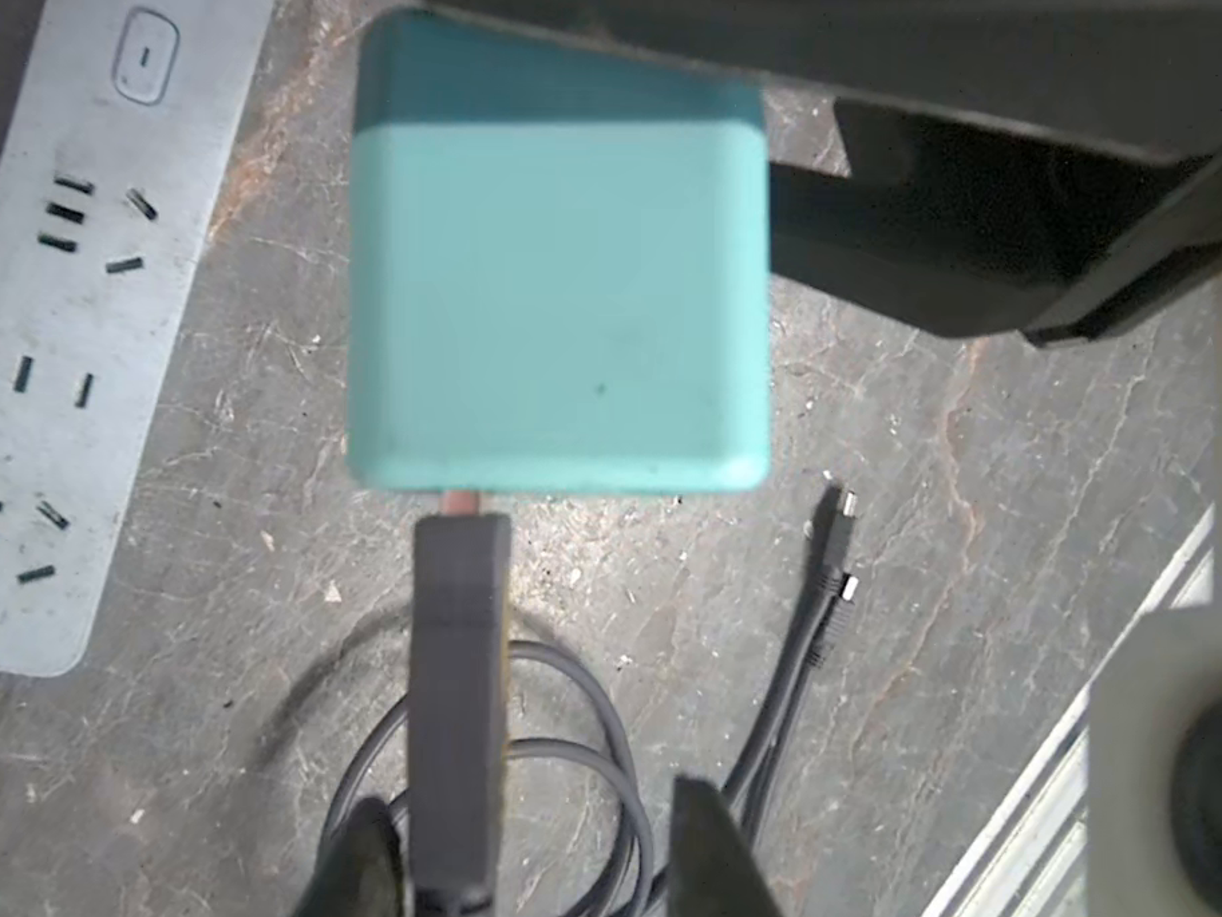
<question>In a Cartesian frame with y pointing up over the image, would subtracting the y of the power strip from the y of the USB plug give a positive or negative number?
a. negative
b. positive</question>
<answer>a</answer>
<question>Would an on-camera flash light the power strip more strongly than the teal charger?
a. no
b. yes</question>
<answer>a</answer>
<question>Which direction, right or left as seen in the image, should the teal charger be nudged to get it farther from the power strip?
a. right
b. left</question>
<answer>a</answer>
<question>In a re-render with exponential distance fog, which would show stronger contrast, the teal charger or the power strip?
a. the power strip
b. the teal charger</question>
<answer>b</answer>
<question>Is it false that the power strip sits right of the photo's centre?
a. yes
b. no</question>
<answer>a</answer>
